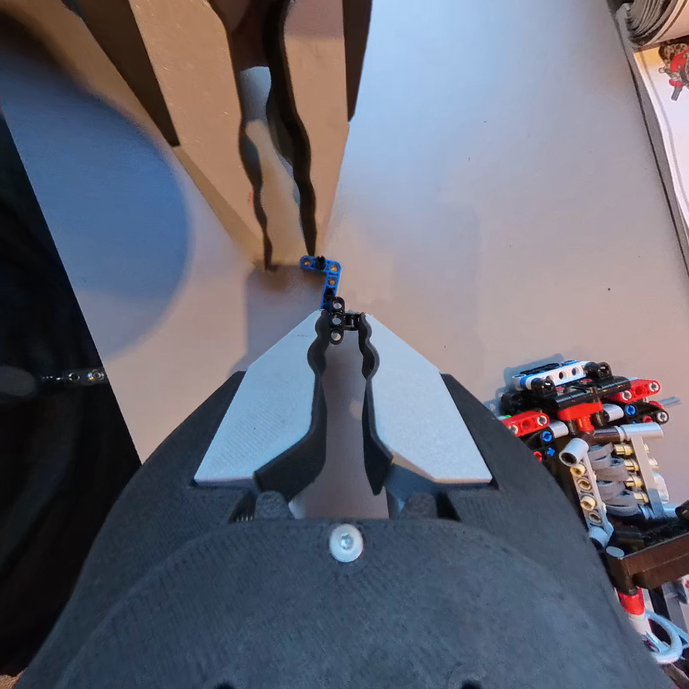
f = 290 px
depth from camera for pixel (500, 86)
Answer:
183 mm
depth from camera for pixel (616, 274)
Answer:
182 mm
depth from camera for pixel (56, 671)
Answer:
40 mm
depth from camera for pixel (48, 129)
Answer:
162 mm
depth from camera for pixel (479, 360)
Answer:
174 mm
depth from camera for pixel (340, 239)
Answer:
172 mm
